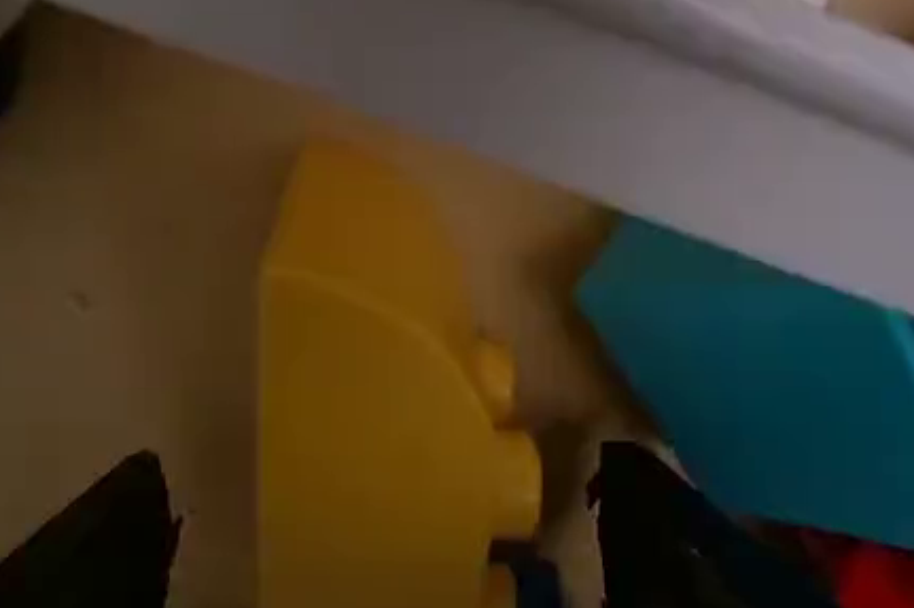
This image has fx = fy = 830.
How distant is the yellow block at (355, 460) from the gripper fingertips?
about 31 mm

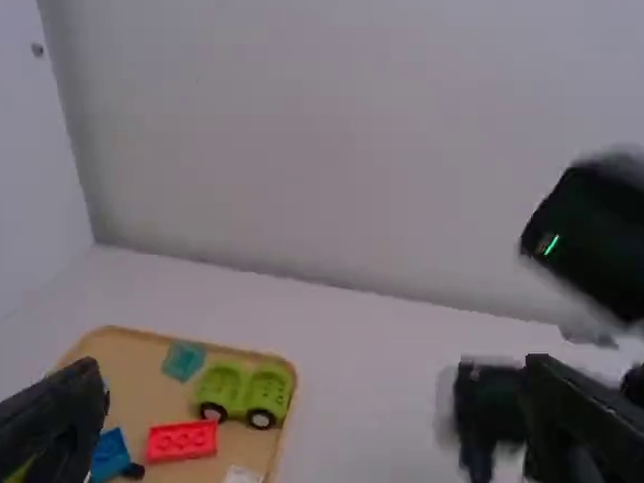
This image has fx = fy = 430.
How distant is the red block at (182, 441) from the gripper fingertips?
about 370 mm

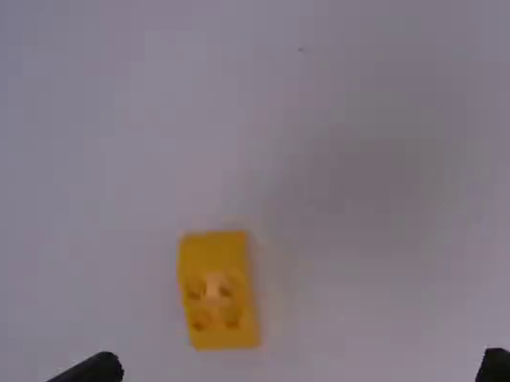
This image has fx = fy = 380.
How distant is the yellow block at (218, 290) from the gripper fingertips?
about 88 mm

